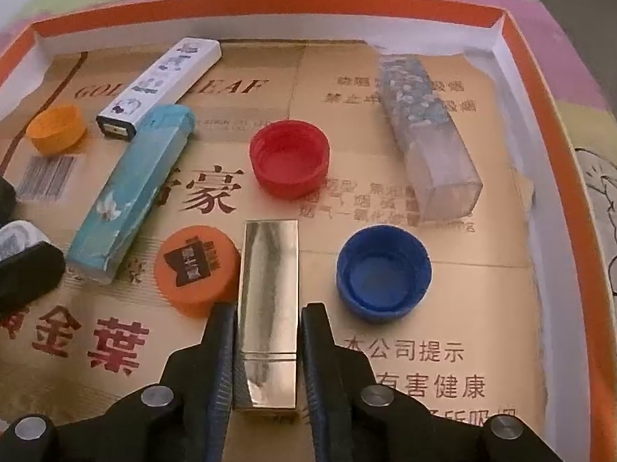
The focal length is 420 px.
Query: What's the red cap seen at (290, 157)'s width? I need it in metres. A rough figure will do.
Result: Something like 0.03m.
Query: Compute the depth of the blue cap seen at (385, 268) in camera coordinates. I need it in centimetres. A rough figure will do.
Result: That's 13cm.
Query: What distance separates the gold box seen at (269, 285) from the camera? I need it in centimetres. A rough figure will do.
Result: 12cm.
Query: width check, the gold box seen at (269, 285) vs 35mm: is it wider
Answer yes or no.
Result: No.
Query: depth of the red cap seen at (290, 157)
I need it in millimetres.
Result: Close to 160mm.
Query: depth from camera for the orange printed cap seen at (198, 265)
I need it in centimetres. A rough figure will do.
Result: Roughly 13cm.
